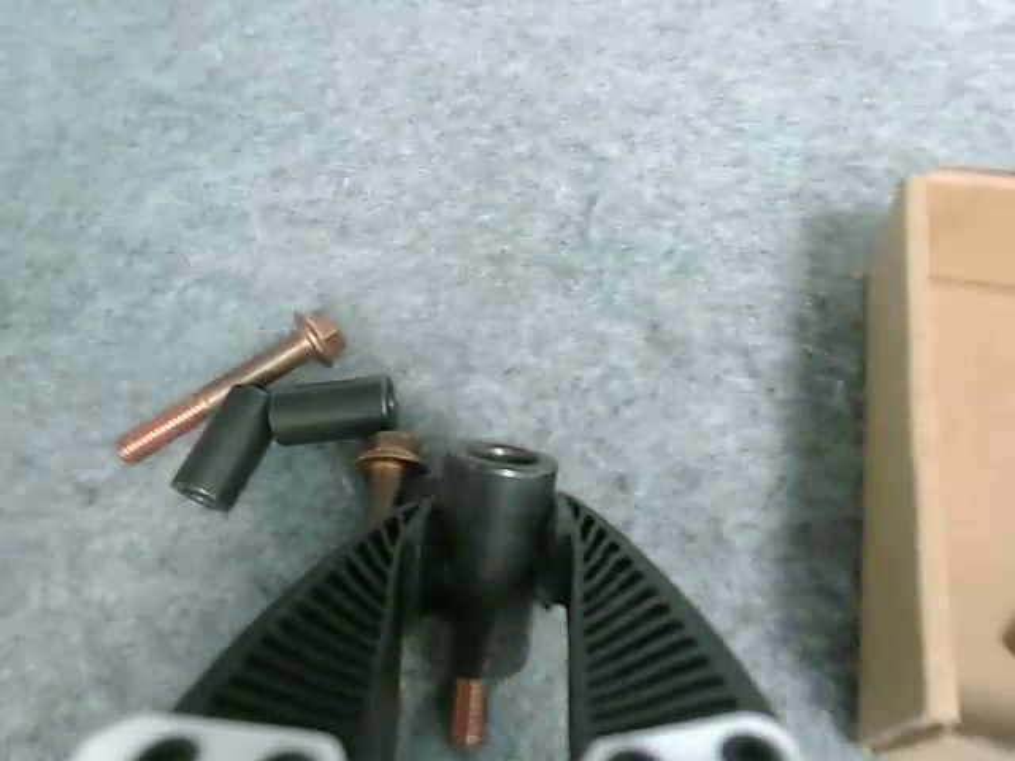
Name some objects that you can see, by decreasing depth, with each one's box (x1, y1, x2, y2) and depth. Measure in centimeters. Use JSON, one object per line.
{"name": "copper bolt", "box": [116, 311, 346, 463], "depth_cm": 21.7}
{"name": "copper bolt", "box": [357, 431, 425, 530], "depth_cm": 19.3}
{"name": "copper bolt", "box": [450, 679, 488, 750], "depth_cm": 16.3}
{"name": "cardboard box", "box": [858, 170, 1015, 761], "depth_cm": 12.7}

